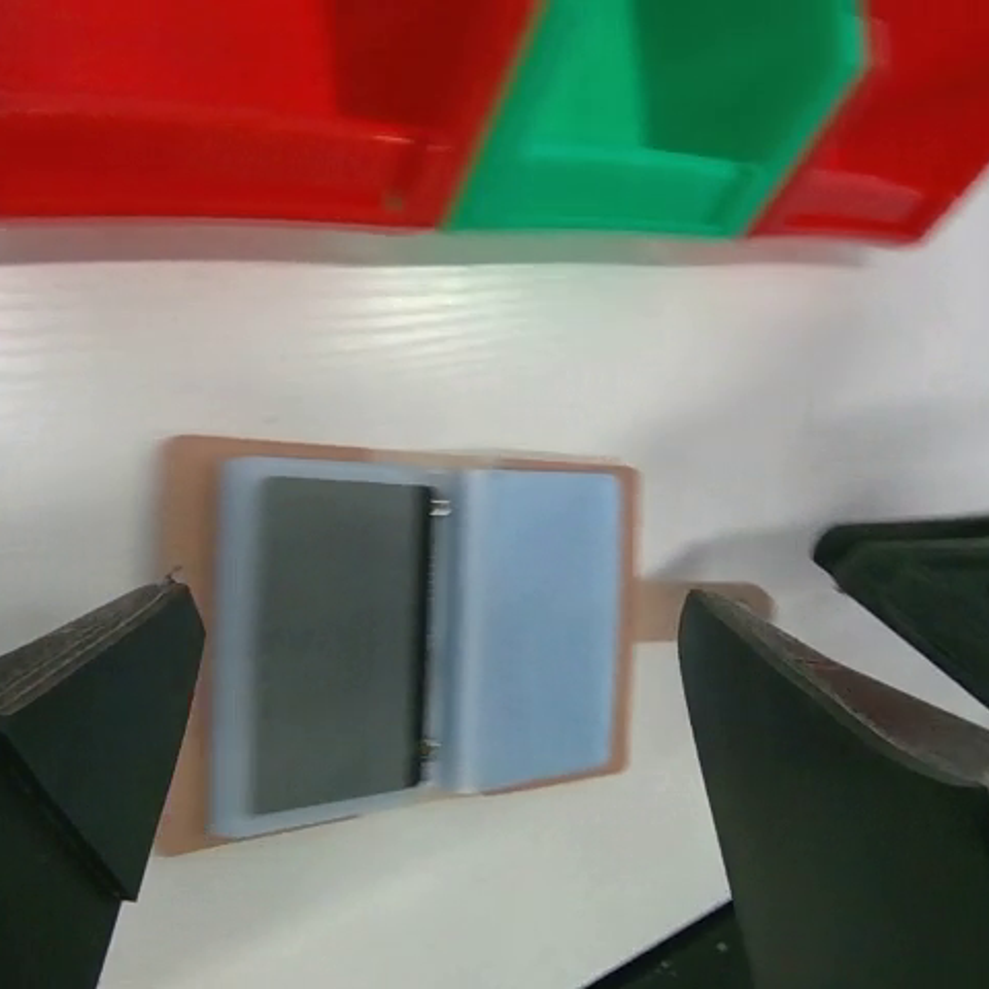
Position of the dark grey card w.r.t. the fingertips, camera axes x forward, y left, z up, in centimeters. [8.7, 2.8, -3.1]
